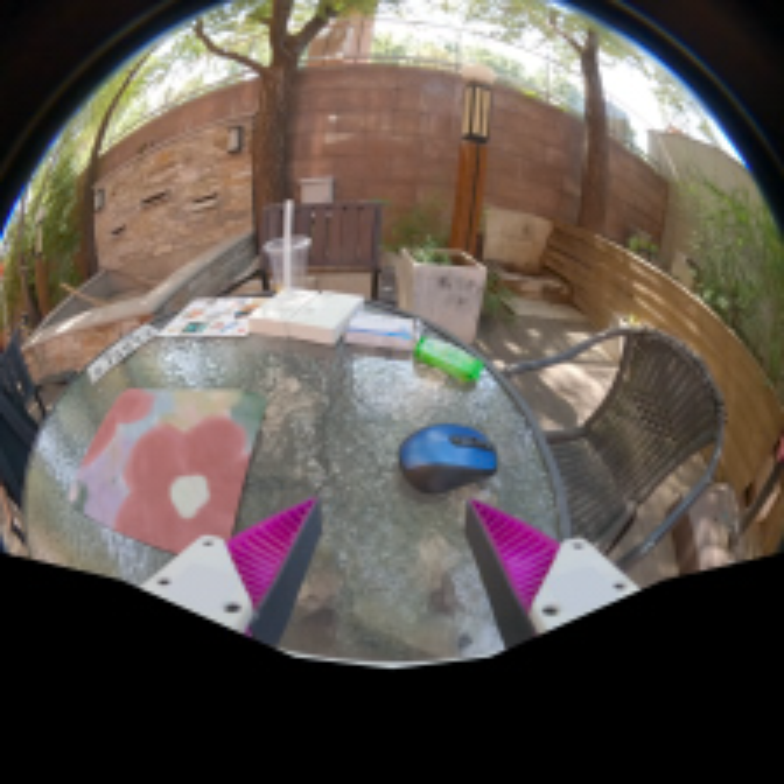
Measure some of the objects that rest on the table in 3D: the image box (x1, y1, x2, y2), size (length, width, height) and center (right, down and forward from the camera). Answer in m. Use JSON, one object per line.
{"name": "blue computer mouse", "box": [399, 424, 497, 494], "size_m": [0.085, 0.052, 0.030], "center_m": [0.049, 0.061, 0.267]}

